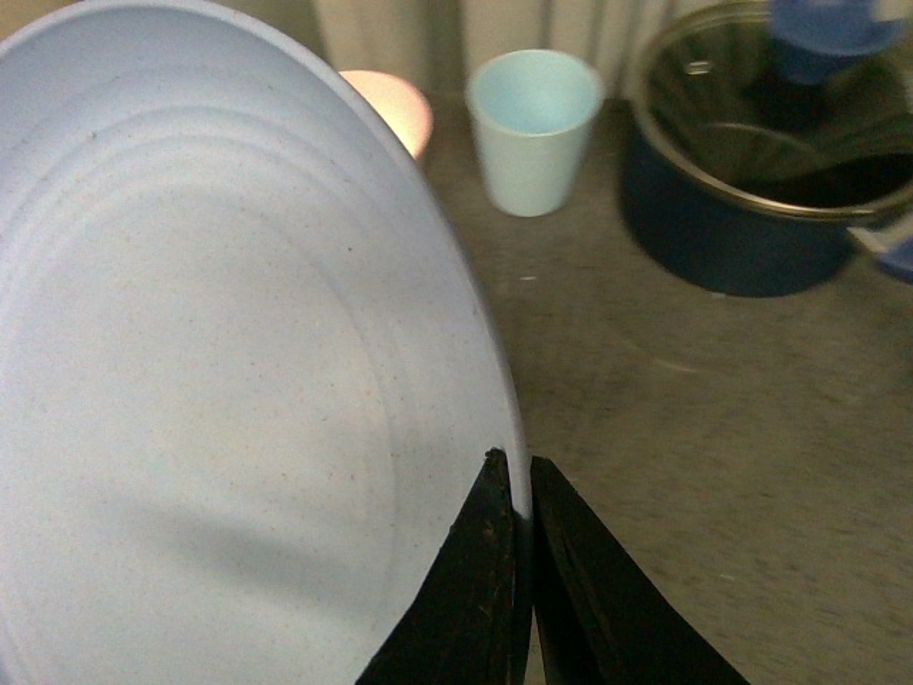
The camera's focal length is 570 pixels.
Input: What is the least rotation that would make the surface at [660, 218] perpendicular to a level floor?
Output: 2°.
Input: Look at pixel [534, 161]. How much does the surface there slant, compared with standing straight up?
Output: 5°.
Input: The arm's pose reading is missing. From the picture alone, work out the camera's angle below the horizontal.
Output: 62°.
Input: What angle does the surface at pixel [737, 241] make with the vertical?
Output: 3°.
